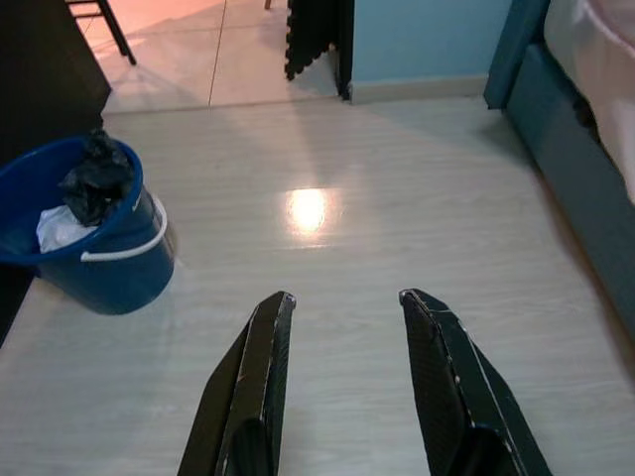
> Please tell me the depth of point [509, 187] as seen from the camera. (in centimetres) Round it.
107
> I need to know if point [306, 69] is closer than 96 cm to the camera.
no
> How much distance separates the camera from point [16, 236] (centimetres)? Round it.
80
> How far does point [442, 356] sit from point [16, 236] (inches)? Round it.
37
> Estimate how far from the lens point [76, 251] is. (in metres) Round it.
0.67
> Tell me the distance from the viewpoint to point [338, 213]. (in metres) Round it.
1.03
